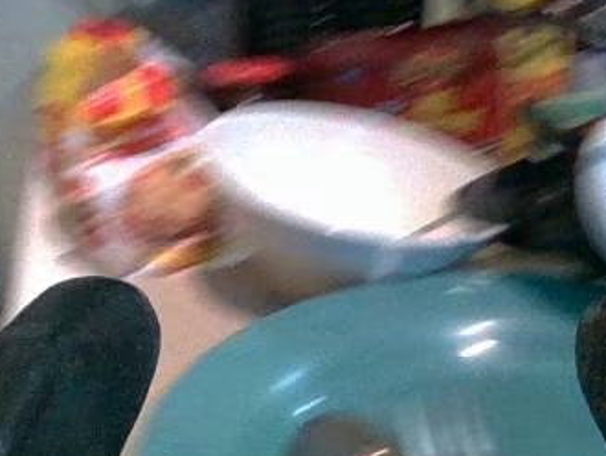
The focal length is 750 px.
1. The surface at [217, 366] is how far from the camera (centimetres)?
25.9 cm from the camera.
